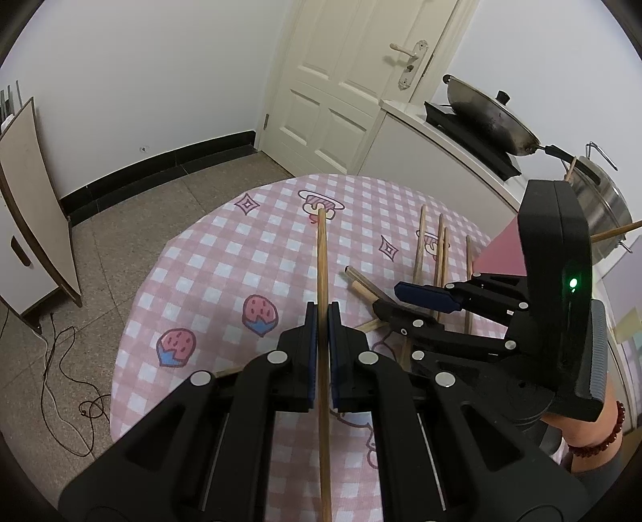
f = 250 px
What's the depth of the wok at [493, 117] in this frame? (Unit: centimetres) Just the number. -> 42.4
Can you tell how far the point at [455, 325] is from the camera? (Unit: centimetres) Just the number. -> 21.9
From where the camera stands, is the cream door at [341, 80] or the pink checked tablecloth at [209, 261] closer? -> pink checked tablecloth
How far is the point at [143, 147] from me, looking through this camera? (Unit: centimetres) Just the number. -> 101.2
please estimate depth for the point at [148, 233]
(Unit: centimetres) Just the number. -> 94.6
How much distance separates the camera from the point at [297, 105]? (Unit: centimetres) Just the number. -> 124.4
